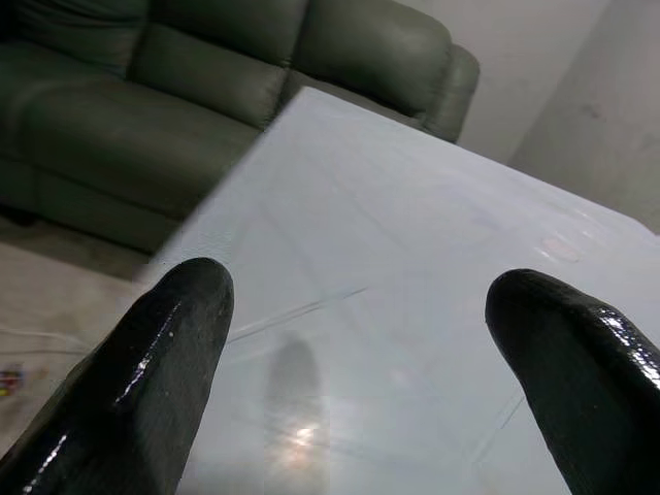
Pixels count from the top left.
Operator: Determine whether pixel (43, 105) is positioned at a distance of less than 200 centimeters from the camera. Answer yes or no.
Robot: Yes.
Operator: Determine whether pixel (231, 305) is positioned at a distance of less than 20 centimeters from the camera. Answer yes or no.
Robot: Yes.
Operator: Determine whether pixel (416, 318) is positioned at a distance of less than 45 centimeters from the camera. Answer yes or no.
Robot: Yes.
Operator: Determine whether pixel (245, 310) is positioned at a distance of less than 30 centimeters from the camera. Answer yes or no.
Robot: Yes.
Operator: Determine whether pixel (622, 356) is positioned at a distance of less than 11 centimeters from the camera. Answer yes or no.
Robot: Yes.
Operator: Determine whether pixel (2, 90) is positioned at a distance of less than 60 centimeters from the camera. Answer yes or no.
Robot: No.
